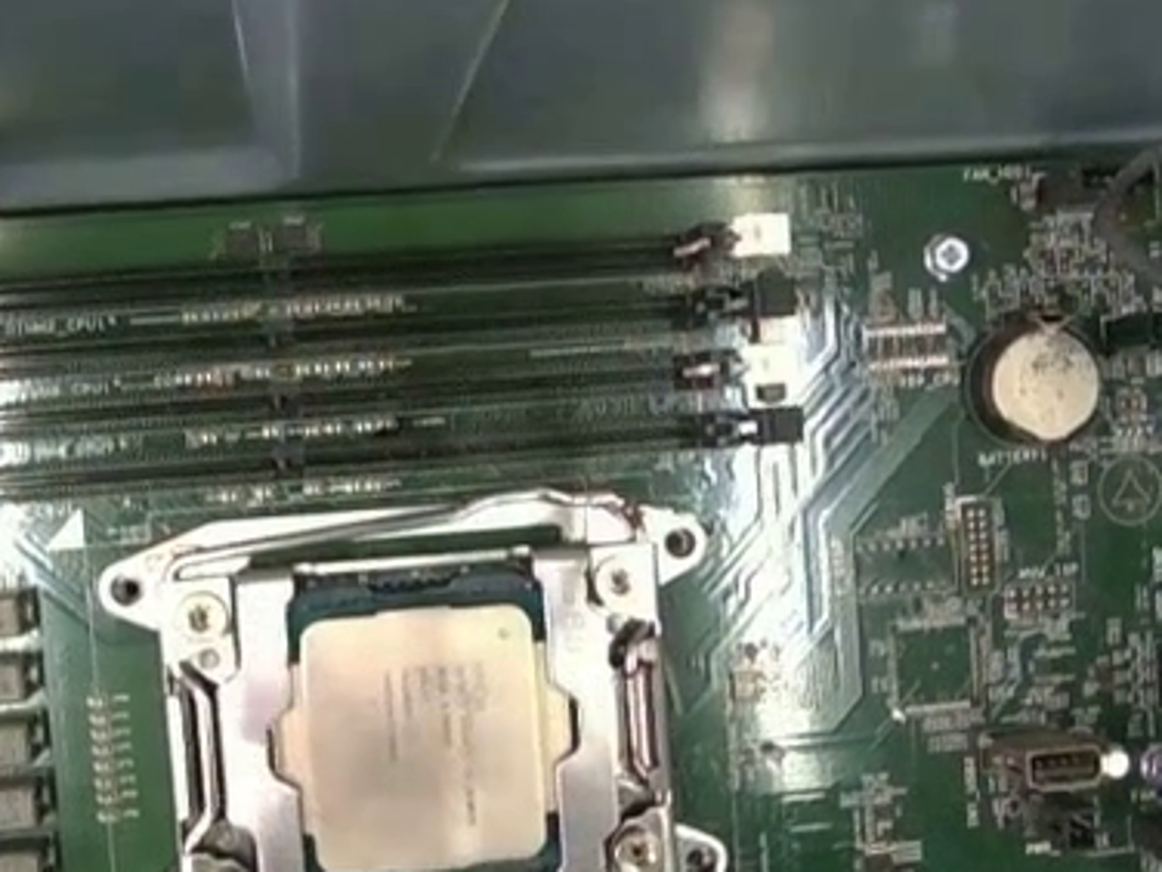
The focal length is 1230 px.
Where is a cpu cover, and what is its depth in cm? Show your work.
Location: (613, 715)
Opposite edges: (175, 751), (664, 706)
Size in the image = sqrt((664 - 175)^2 + (751 - 706)^2) = 491 px
Physical size ≈ 8.2 cm
Distance = focal length * physical size / size in the image = 1230 * 8.2 / 491 = 20.5 cm
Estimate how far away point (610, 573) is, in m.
0.205
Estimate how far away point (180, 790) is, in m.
0.201
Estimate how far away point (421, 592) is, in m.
0.203
